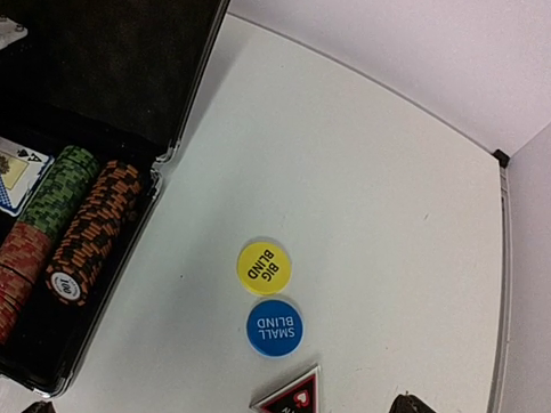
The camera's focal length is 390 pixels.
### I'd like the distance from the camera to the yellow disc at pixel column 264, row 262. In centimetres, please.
35.4 cm.

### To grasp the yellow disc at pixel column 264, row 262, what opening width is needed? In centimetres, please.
5.0 cm.

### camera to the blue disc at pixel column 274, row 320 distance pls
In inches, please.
13.1 in.

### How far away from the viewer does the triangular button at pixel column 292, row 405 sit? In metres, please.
0.299 m.

